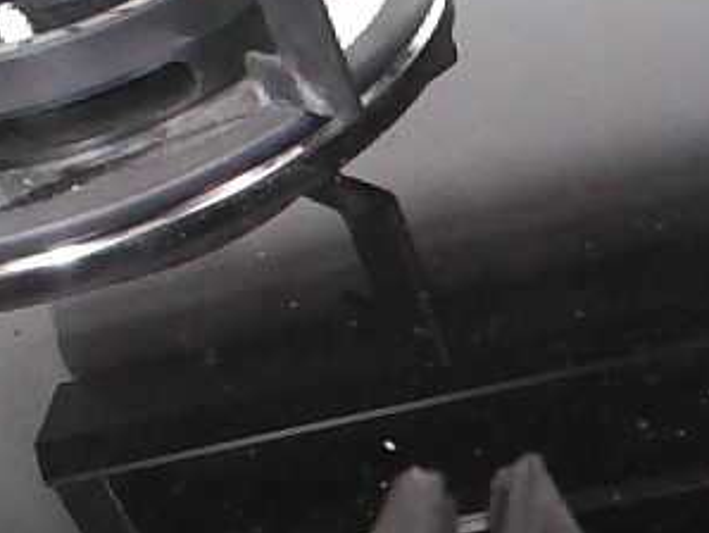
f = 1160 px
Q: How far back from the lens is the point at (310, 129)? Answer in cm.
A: 25.5 cm
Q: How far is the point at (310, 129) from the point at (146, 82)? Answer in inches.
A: 1.8 in
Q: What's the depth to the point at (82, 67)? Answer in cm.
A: 27.0 cm
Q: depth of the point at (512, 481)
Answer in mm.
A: 97 mm
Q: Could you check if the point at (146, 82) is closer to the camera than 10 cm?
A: no
